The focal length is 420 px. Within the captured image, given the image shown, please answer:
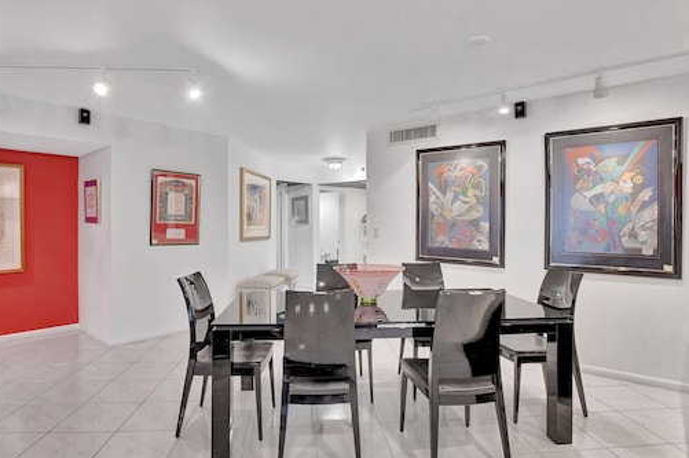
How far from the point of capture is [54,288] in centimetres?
482

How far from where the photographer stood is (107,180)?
4316 millimetres

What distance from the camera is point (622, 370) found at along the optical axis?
3.50m

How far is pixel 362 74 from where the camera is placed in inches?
122

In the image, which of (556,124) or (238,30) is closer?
(238,30)

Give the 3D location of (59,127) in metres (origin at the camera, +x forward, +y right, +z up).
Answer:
(3.90, -2.70, 0.97)

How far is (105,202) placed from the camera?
4.35 metres

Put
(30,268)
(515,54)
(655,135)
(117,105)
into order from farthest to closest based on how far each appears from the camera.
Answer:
1. (30,268)
2. (117,105)
3. (655,135)
4. (515,54)

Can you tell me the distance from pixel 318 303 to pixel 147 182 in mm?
3285

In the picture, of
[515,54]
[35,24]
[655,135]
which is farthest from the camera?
[655,135]

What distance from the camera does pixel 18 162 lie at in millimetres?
4483

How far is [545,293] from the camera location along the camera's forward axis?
3172 mm

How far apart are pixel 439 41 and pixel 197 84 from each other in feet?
5.89

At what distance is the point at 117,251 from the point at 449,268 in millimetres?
3481

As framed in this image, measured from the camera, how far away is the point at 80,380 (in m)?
3.49

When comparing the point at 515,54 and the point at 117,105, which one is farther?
the point at 117,105

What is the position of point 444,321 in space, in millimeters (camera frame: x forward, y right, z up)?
(2181, 522, -476)

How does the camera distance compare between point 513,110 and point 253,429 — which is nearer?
point 253,429

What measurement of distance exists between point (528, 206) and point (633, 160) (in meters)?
0.89

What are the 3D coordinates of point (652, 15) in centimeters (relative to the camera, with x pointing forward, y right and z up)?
(225, 169, 117)

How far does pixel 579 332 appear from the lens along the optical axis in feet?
12.1

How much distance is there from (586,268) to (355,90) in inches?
98.6

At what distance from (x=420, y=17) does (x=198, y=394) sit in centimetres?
301
